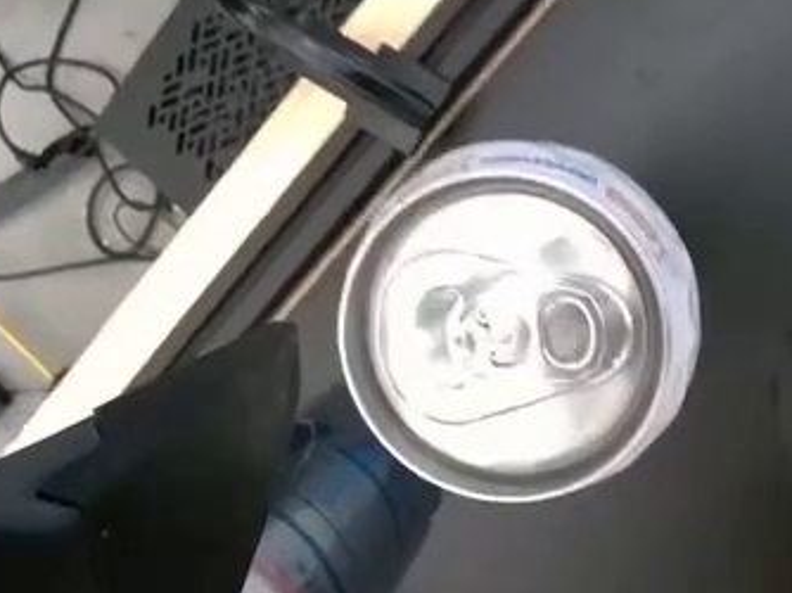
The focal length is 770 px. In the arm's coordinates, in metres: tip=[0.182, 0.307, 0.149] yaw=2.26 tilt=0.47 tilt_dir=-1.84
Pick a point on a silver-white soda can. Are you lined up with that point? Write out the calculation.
Silver-white soda can: at (520, 328)
Where the gripper would land: (555, 354)
Offset right in the image ≈ -0.006 m
Offset up in the image ≈ 0.004 m
Image right, in the arm's axes = (cos(yaw), sin(yaw)) = (cos(2.26), sin(2.26)) = (-0.636, 0.772)
Image up, in the arm's axes = (-sin(yaw), cos(yaw)) = (-0.772, -0.636)
Move = offset right * image right + offset up * image up = -0.006 * (-0.636, 0.772) + 0.004 * (-0.772, -0.636) = (0.001, -0.007) m
Goal = tip + move = (0.182, 0.307) + (0.001, -0.007) = (0.183, 0.300) m
Distance to move = sqrt(0.001^2 + (-0.007)^2) = 0.007 m
Lined up (within 0.02 m)? 0.007 < 0.02, so yes
